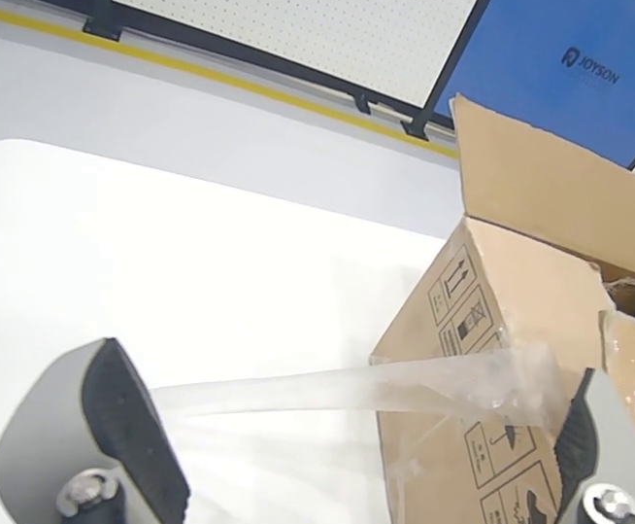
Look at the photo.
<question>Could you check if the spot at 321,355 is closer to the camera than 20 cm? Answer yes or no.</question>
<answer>no</answer>
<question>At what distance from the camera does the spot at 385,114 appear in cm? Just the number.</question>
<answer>257</answer>
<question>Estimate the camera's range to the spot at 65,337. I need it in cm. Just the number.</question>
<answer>33</answer>
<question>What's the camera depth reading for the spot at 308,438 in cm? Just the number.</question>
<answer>33</answer>
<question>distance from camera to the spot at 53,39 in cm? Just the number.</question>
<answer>197</answer>
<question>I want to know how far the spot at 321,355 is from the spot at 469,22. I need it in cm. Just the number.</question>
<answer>230</answer>
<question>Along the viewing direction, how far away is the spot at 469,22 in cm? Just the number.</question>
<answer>226</answer>
